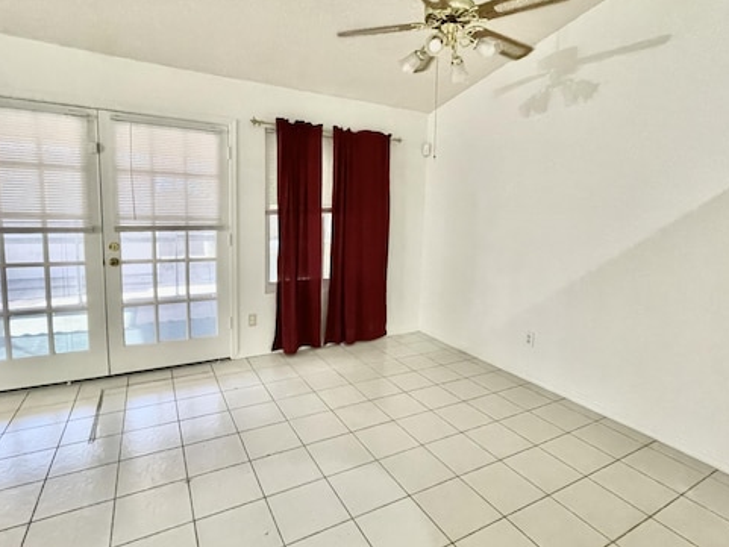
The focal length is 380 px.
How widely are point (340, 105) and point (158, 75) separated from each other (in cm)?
158

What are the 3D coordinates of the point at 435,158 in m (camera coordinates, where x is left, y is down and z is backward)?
(-0.81, -1.30, -4.22)

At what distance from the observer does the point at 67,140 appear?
2.81 meters

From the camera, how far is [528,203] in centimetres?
319

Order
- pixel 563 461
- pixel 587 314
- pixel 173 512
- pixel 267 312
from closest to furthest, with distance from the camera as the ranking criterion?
pixel 173 512
pixel 563 461
pixel 587 314
pixel 267 312

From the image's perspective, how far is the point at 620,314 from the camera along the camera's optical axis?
8.58ft

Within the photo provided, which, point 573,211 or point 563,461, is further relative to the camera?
point 573,211

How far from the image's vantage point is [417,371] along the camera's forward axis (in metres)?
3.50

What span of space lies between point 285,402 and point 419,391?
41.2 inches

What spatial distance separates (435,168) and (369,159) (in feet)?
2.72

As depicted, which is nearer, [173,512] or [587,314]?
[173,512]

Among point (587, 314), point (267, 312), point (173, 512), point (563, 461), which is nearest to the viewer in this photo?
point (173, 512)

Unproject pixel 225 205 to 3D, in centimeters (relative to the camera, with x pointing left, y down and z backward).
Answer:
(123, -62, -341)

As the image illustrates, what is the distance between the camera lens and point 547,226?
120 inches

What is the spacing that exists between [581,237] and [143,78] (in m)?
3.58

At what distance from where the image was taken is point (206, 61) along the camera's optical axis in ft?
9.85

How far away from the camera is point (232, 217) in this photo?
11.2 ft

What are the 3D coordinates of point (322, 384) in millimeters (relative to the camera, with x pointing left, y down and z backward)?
(341, 897, -3193)

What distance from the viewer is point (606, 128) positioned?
8.47 ft

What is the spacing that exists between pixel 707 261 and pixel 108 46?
4.19 metres

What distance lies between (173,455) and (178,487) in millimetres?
297

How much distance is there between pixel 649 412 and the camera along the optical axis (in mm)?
2516

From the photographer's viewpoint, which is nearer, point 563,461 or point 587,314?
point 563,461
